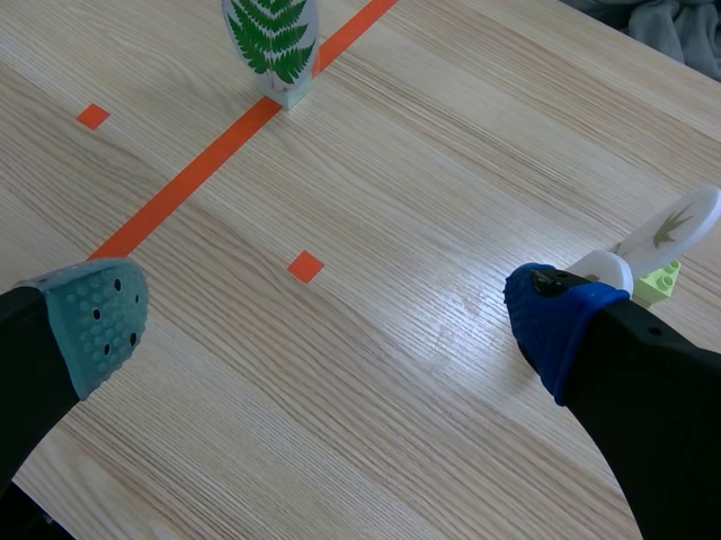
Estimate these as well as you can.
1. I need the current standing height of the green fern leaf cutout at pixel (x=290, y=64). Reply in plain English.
The green fern leaf cutout at pixel (x=290, y=64) stands 0.057 metres high.
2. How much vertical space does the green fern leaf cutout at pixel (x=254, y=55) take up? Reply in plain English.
In this pose, the height of the green fern leaf cutout at pixel (x=254, y=55) is 0.061 metres.
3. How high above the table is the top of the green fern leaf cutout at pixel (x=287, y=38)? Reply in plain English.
Measured up from the table, the highest point of the green fern leaf cutout at pixel (x=287, y=38) is at 0.077 metres.
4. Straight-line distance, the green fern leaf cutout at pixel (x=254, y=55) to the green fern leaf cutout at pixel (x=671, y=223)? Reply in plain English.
Between the green fern leaf cutout at pixel (x=254, y=55) and the green fern leaf cutout at pixel (x=671, y=223), the distance is 0.323 metres.
